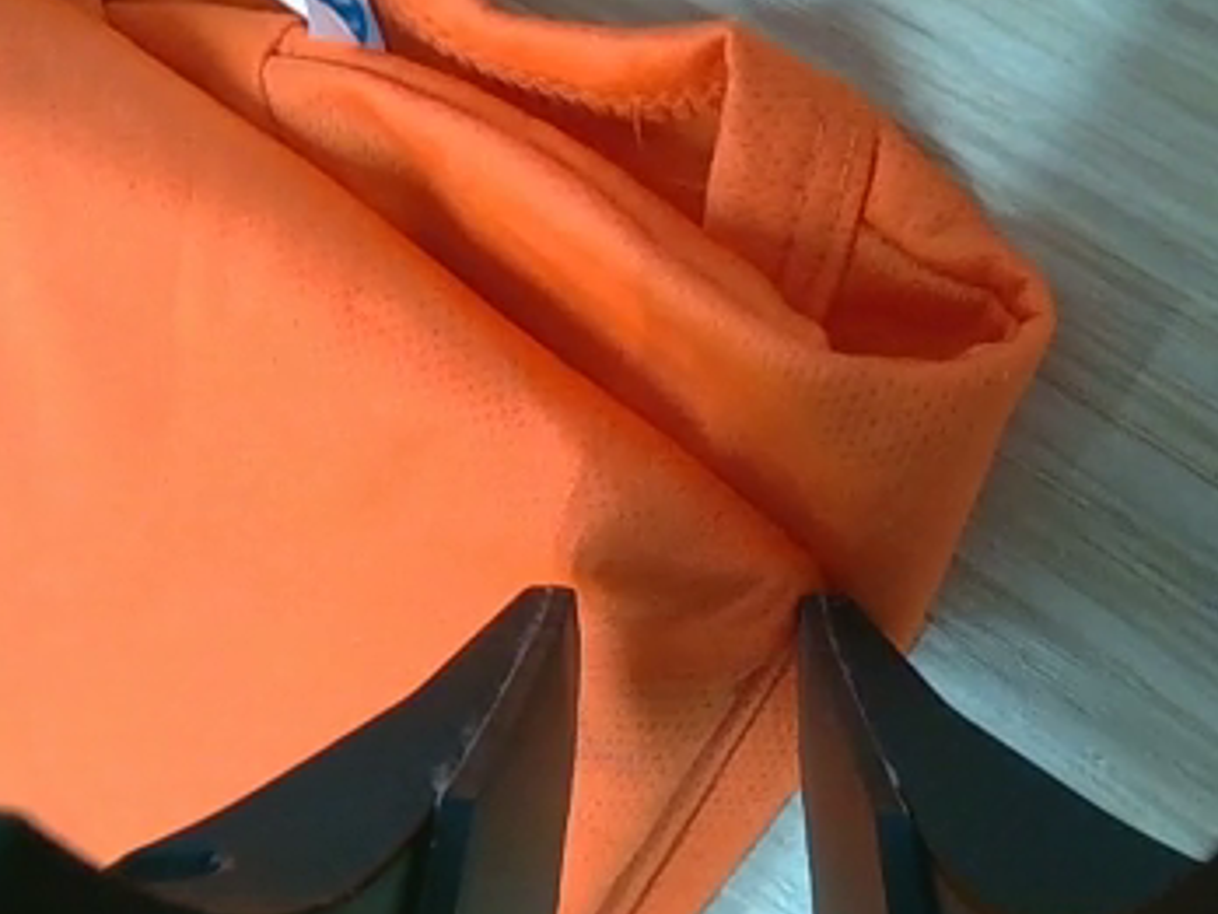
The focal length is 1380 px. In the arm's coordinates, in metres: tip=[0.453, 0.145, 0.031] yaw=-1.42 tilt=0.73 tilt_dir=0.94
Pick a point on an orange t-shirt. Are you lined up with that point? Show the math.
Orange t-shirt: at (134, 358)
Going straight down, the gripper lands at: (679, 619)
Offset right in the image ≈ -0.076 m
Offset up in the image ≈ 0.019 m
Image right, in the arm's axes = (cos(yaw), sin(yaw)) = (cos(-1.42), sin(-1.42)) = (0.150, -0.989)
Image up, in the arm's axes = (-sin(yaw), cos(yaw)) = (0.989, 0.150)
Move = offset right · image right + offset up · image up = -0.076 · (0.150, -0.989) + 0.019 · (0.989, 0.150) = (0.007, 0.078) m
New position = tip + move = (0.453, 0.145) + (0.007, 0.078) = (0.460, 0.223) m
Distance to move = √(0.007² + 0.078²) = 0.078 m
Lined up (within 0.02 m)? 0.078 ≥ 0.02, so no
